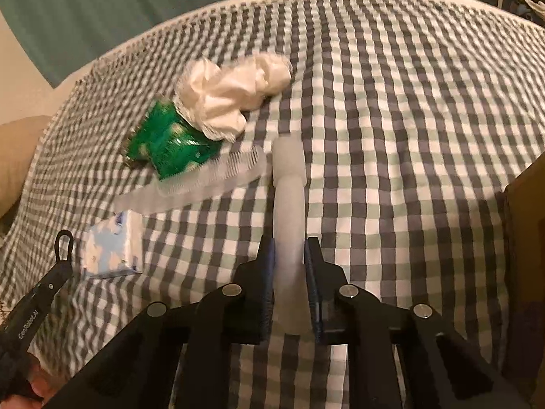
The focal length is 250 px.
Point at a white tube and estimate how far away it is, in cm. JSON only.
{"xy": [288, 154], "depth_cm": 16.0}
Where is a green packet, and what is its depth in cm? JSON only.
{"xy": [164, 140], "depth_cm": 18.8}
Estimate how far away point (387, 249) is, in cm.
13.4
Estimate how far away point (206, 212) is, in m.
0.173
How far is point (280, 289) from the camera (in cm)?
11.2
